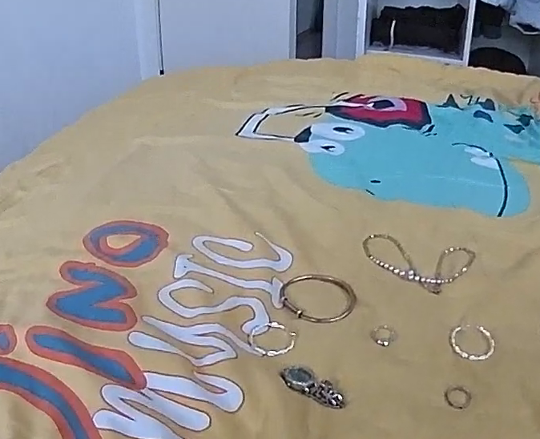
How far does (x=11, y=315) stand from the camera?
447mm

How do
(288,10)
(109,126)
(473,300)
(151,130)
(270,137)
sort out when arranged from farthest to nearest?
(288,10)
(109,126)
(151,130)
(270,137)
(473,300)

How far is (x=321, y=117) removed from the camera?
2.925ft

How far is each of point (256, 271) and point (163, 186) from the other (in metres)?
0.239

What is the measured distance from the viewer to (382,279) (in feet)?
1.540

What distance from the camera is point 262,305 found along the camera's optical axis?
0.441m

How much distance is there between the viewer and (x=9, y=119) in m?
1.649

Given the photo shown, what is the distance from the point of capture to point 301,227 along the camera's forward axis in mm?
553

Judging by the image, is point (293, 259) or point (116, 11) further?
point (116, 11)

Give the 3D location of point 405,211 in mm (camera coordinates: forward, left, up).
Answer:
(576, -160, 13)

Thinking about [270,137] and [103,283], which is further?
[270,137]

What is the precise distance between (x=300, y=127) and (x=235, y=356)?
0.540 metres

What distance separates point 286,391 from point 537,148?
67.5 centimetres

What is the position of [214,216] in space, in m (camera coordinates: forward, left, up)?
(0.576, 0.065, 0.004)

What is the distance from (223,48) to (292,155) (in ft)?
5.289

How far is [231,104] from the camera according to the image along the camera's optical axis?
3.256ft

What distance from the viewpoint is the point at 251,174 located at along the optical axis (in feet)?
2.195

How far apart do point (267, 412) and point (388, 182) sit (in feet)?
1.323

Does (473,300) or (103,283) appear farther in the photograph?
(103,283)

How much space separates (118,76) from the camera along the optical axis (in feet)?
7.523

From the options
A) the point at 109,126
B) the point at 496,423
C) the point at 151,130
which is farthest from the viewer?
the point at 109,126

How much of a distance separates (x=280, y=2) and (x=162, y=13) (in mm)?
742

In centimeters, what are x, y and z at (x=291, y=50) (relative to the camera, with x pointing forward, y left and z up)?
(195.6, -6.6, 70.1)
